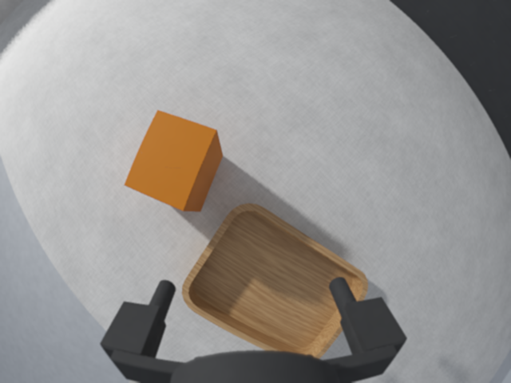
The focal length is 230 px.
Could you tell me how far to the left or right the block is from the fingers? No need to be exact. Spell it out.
Six centimetres left
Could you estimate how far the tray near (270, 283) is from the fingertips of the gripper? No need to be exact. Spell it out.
Sixteen centimetres
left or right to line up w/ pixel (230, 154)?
Left
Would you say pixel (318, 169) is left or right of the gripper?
Right
